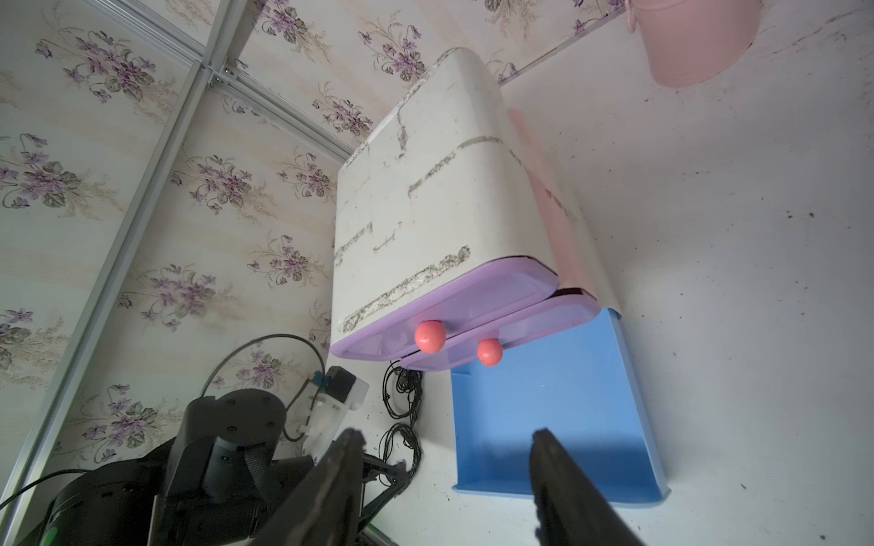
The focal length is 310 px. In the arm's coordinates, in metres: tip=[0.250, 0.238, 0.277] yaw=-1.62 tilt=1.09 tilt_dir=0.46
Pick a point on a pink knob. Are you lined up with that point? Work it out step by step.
Pink knob: pixel (429, 332)
Where the gripper would land if lowered straight down: (644, 430)
Offset right in the picture ≈ -0.082 m
Offset up in the picture ≈ 0.061 m
Picture right, in the arm's axes = (cos(yaw), sin(yaw)) = (cos(-1.62), sin(-1.62)) = (-0.049, -0.999)
Picture up, in the arm's axes = (-sin(yaw), cos(yaw)) = (0.999, -0.049)
Move = offset right * picture right + offset up * picture up = -0.082 * (-0.049, -0.999) + 0.061 * (0.999, -0.049) = (0.065, 0.079) m
Goal = tip + move = (0.250, 0.238) + (0.065, 0.079) = (0.315, 0.317) m
Length of the move = sqrt(0.065^2 + 0.079^2) = 0.102 m
Lined up (within 0.02 m)? 0.102 >= 0.02, so no
